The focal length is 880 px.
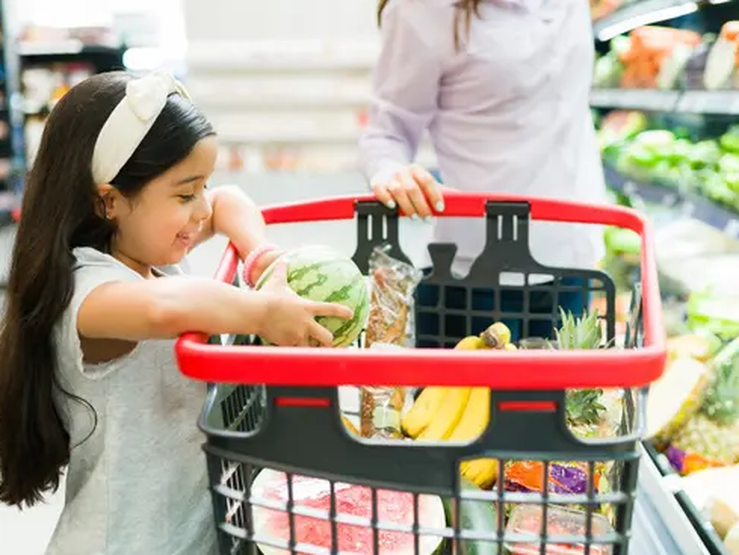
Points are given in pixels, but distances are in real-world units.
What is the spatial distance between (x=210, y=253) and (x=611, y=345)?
5326mm

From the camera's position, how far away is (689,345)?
2526 millimetres

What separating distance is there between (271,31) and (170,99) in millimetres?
6141

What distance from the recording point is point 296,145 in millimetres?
7598

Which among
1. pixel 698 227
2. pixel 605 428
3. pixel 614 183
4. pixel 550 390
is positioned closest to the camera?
pixel 550 390

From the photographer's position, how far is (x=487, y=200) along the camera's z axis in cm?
134

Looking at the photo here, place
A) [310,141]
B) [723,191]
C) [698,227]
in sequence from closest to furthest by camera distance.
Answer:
[723,191], [698,227], [310,141]

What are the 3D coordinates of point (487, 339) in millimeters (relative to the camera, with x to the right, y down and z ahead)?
(156, 82, 1163)

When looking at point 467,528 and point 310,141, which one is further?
point 310,141

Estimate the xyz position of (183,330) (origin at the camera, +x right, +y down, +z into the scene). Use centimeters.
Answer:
(-19, 6, 93)

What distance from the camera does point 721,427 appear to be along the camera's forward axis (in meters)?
2.26

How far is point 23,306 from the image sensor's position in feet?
3.81

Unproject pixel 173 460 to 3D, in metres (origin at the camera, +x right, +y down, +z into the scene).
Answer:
(-0.25, 0.23, 1.14)

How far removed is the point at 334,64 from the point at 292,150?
81 cm

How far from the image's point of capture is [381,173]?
1.49 m

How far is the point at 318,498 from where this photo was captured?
0.92 meters

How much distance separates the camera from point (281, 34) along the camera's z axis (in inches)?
281

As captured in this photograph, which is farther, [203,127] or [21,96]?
[21,96]

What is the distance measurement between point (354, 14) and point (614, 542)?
6.96m

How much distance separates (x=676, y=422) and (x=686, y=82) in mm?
1622

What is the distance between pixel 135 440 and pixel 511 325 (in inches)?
37.7

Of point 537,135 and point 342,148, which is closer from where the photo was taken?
point 537,135

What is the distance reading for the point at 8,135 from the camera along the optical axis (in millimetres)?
10247
